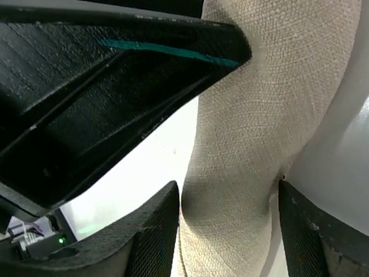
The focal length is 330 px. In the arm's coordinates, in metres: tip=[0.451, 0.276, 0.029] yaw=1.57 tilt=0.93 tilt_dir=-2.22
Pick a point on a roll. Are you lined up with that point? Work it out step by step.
Roll: pixel (277, 57)
Where the gripper would land, going straight down: (228, 180)
Error right in the picture ≈ 0.033 m
Error up in the picture ≈ 0.059 m
Picture right, in the arm's axes = (cos(yaw), sin(yaw)) = (cos(1.57), sin(1.57)) = (0.001, 1.000)
Picture up, in the arm's axes = (-sin(yaw), cos(yaw)) = (-1.000, 0.001)
Move = error right × picture right + error up × picture up = 0.033 × (0.001, 1.000) + 0.059 × (-1.000, 0.001) = (-0.059, 0.033) m
Target = tip + move = (0.451, 0.276) + (-0.059, 0.033) = (0.392, 0.309) m
Distance to move = √((-0.059)² + 0.033²) = 0.068 m
Lined up (within 0.02 m)? 0.068 ≥ 0.02, so no
